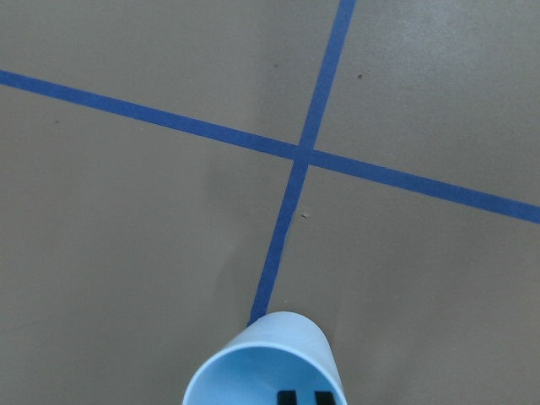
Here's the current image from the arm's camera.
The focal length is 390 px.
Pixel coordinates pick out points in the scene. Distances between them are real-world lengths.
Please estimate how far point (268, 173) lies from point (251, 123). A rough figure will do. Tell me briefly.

approx 35 mm

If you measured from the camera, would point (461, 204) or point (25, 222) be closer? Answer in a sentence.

Pretty sure it's point (461, 204).

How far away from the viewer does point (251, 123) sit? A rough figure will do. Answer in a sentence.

The depth is 257 mm.

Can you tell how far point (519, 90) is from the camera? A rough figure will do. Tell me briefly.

Around 234 mm.

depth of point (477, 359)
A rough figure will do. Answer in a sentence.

I'd estimate 238 mm.

